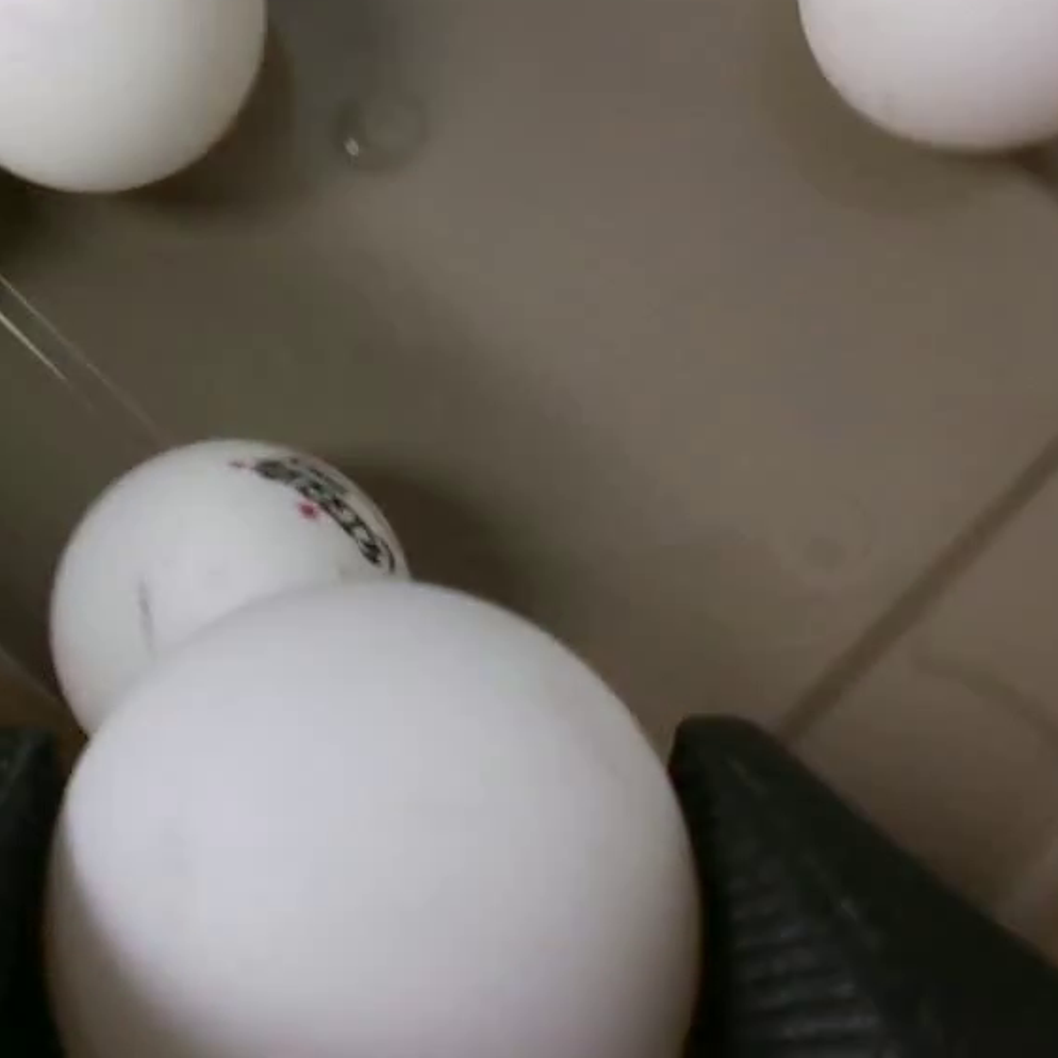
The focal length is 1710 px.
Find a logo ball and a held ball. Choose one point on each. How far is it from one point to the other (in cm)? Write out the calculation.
Logo ball: pixel (202, 551), depth ≈ 18.1 cm
Held ball: pixel (372, 832), depth ≈ 9.4 cm
Gap across the image ≈ 1.7 cm
Depth gap = 18.1 − 9.4 = 8.7 cm
Distance = √(gap across the image² + depth gap²) = √(1.7² + 8.7²) = 8.9 cm
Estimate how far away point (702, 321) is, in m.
0.220
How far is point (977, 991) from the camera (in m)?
0.081
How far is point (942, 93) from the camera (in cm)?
19.2
